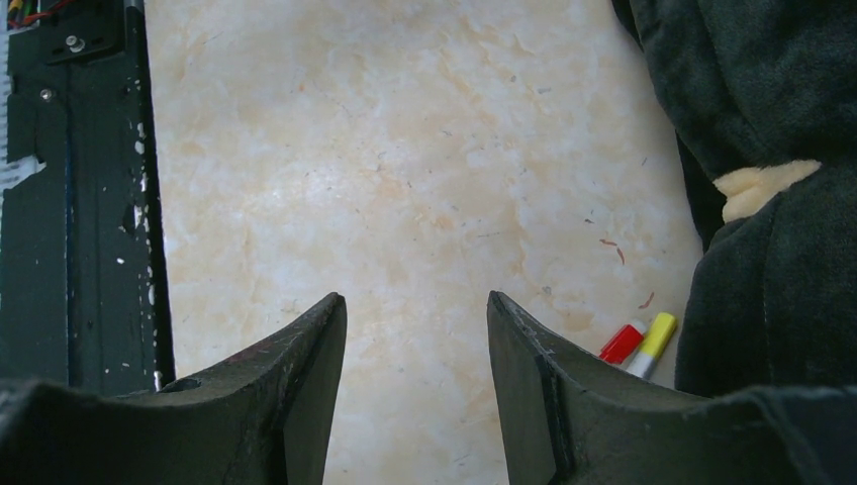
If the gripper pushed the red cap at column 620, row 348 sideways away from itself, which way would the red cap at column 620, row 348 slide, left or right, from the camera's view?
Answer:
Right
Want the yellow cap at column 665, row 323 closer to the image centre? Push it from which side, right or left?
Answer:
Right
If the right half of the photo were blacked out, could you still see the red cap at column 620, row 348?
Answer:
No
